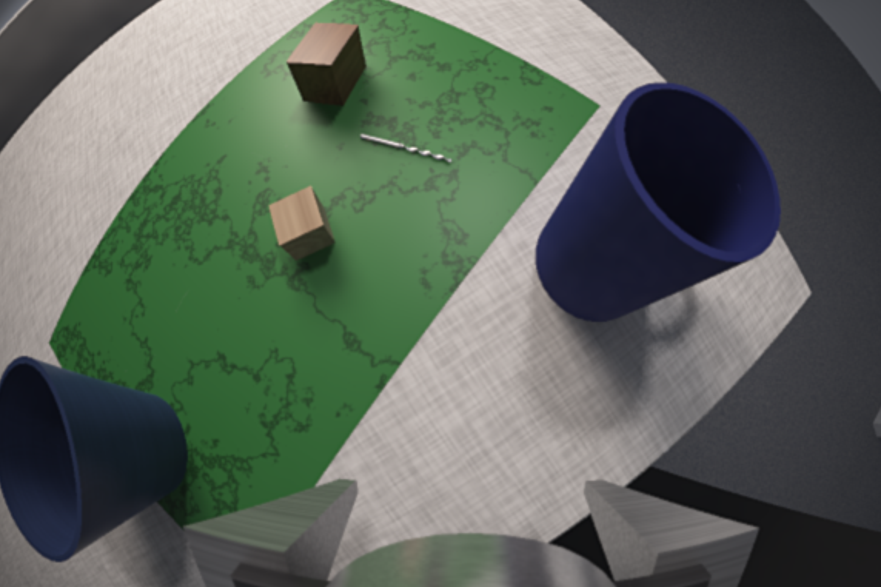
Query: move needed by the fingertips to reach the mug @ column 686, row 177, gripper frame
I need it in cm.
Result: 9.6 centimetres to the right / 11.7 centimetres up / 3.7 centimetres forward.
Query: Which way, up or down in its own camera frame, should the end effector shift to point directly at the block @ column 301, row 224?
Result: Up.
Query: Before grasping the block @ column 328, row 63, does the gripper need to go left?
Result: Yes.
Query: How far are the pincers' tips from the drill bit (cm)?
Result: 18.4 centimetres.
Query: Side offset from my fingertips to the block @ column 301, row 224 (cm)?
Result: 8.3 centimetres to the left.
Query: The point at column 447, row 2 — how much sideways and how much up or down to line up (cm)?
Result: 2.0 centimetres to the left / 29.9 centimetres up.
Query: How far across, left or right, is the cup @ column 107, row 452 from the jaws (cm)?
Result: 14.7 centimetres to the left.
